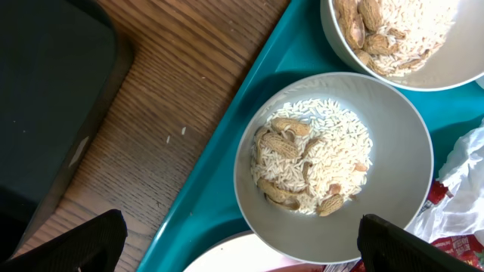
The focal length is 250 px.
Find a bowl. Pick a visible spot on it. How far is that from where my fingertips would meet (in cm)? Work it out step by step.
Where the fingertips would meet: pixel (240, 223), depth: about 9.5 cm
Bowl: pixel (314, 239), depth: about 17.2 cm
Forward = object depth - fingertip depth = 17.2 - 9.5 = 7.7 cm
Right of the fingertips: about 5.2 cm
Down from the fingertips: about 3.8 cm
Distance = sqrt(forward^2 + right^2 + down^2) = sqrt(7.7^2 + 5.2^2 + 3.8^2) = 10.0 cm
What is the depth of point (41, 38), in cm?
16.8
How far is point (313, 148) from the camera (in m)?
0.176
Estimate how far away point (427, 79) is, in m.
0.151
